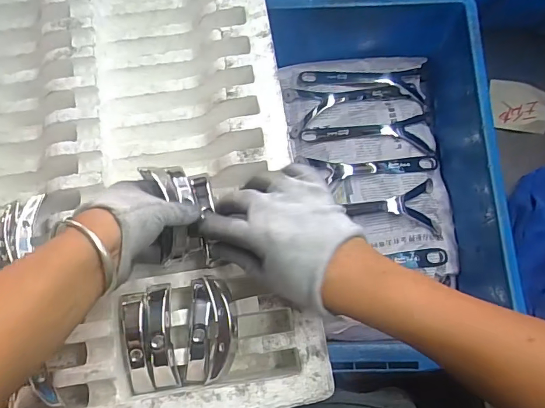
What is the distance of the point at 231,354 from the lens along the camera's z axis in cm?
39.4

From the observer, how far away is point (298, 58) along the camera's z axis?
0.719 m

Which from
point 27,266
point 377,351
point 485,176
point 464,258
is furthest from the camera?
point 464,258

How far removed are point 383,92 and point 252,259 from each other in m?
0.487

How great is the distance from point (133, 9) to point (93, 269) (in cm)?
33.3

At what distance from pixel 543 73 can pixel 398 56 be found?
293mm

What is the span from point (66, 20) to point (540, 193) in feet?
2.256

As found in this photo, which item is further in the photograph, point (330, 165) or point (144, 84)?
point (330, 165)

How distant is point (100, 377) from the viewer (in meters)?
0.370

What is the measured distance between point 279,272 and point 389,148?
42.5 cm

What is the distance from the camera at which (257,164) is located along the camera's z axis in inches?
16.56

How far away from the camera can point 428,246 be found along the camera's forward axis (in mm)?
646

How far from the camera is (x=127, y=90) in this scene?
46.4 centimetres

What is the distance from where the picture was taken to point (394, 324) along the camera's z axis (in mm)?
315

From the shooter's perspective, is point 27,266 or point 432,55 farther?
point 432,55

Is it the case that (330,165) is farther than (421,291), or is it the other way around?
(330,165)

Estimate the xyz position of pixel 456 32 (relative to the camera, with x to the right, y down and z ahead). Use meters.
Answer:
(0.265, -0.247, 0.637)

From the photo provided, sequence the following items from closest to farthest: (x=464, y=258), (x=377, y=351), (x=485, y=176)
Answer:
(x=377, y=351)
(x=485, y=176)
(x=464, y=258)

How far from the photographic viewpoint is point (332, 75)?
72.8 cm

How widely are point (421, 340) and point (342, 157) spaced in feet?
1.341

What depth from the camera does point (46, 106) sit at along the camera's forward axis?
0.446m

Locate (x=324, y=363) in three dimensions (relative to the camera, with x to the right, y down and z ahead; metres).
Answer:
(0.044, 0.135, 0.373)

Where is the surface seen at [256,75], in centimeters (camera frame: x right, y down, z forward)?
(-1.6, -12.9, 44.1)
